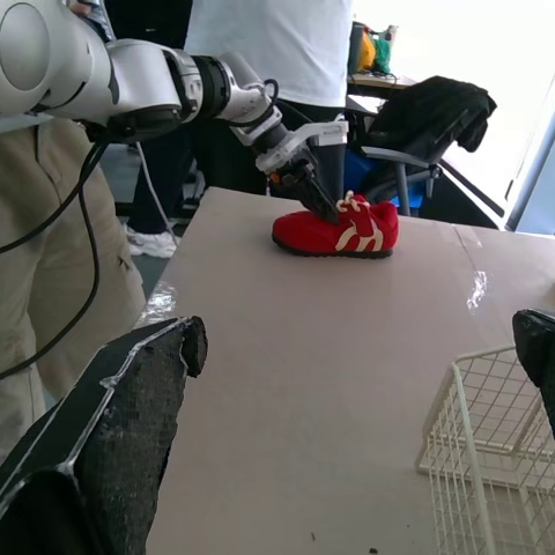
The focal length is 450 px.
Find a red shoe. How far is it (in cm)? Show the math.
Location: (367, 231)
Endpoints: (274, 224), (398, 224)
Apparent span = 398 - 274 = 124 px
Actual span ≈ 16.5 cm
Depth = focal length * actual span / apparent span = 450 * 16.5 / 124 = 59.9 cm
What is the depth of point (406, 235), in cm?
68.0
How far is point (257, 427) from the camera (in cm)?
36.6
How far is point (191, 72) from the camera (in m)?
0.41
